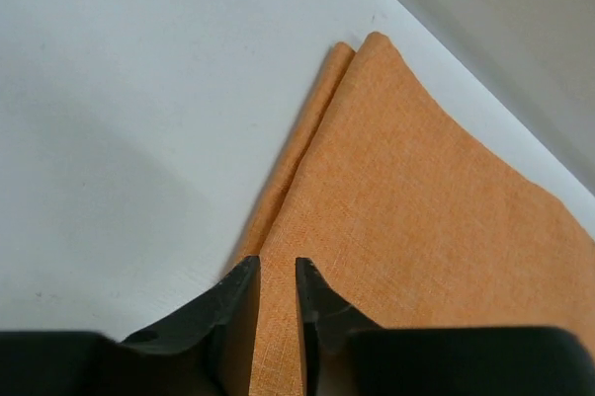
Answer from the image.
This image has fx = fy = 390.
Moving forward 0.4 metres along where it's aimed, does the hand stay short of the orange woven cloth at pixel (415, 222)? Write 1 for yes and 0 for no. 0
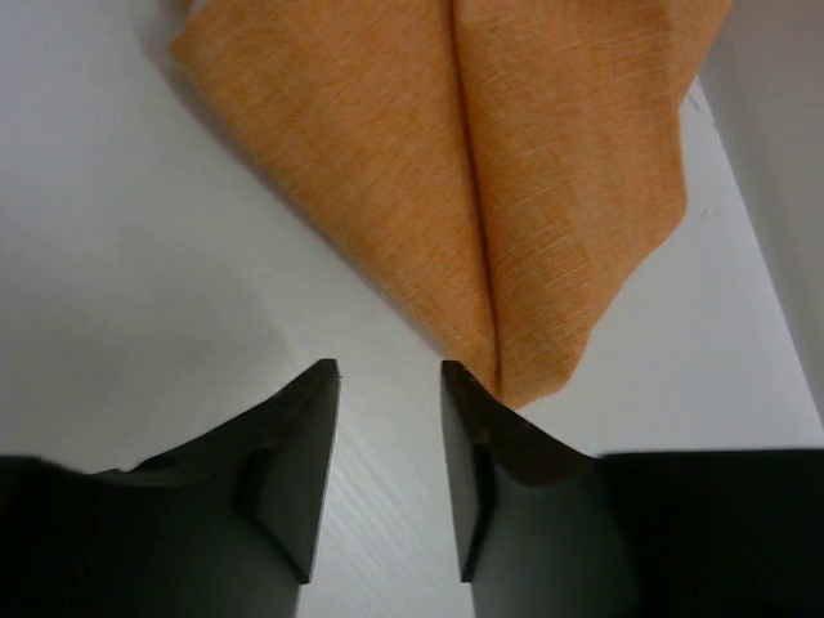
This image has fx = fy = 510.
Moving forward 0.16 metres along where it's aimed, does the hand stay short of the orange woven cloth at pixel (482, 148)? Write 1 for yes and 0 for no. 0
